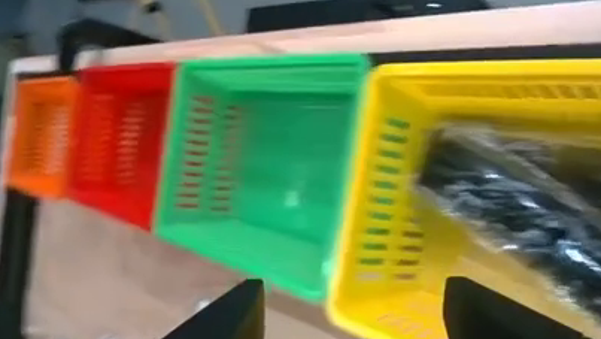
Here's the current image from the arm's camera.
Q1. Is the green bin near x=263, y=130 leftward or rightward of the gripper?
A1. left

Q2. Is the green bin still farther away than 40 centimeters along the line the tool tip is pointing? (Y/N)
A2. N.

